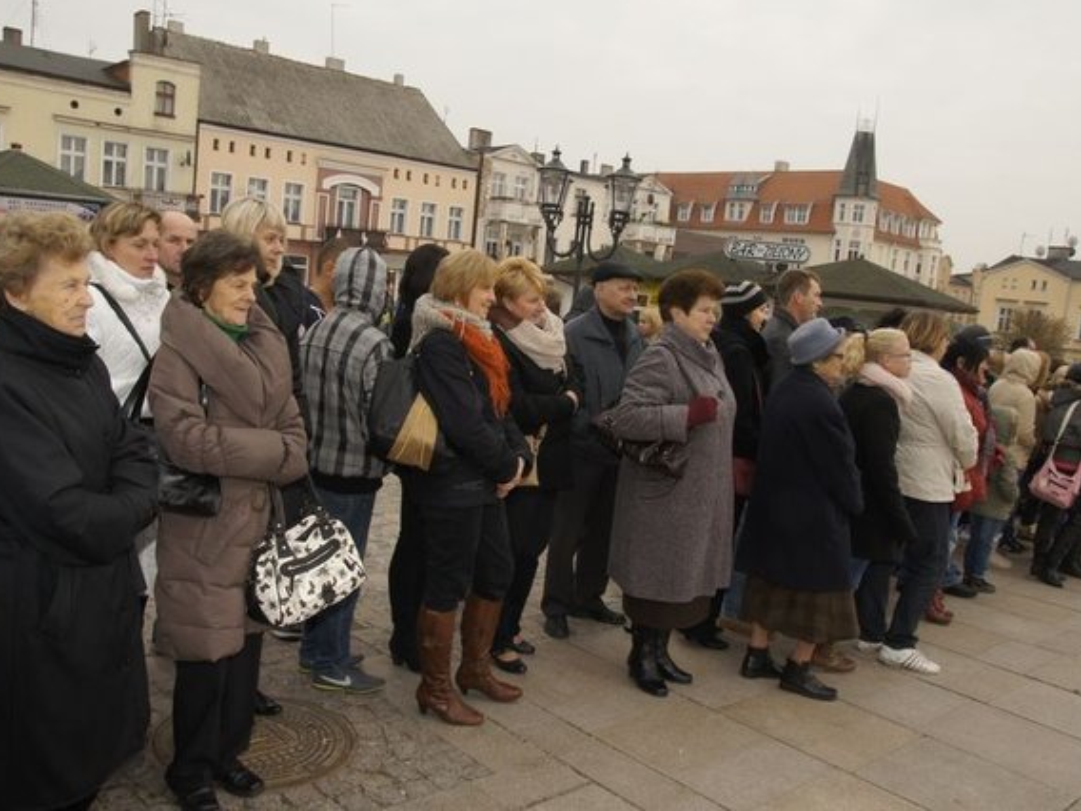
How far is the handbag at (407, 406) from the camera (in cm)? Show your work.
Edge pixels: (388, 359), (425, 471)
True size ≈ 41.6 cm
Size in the image = √((425 − 388)² + (471 − 359)²) = 118 px
Focal length ≈ 860 px
Distance = focal length × true size ÷ size in the image = 860 × 41.6 ÷ 118 = 303.2 cm
